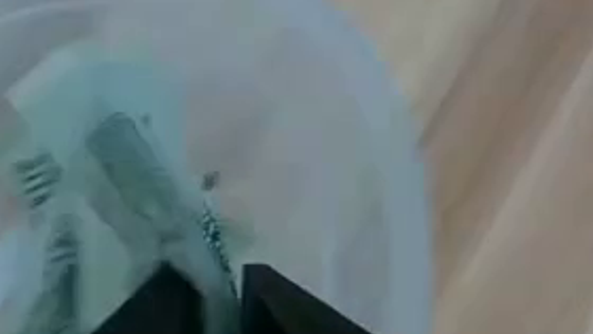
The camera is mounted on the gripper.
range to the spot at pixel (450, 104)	0.224m
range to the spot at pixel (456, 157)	0.223m
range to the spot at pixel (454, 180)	0.222m
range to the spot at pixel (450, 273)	0.219m
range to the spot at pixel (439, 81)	0.223m
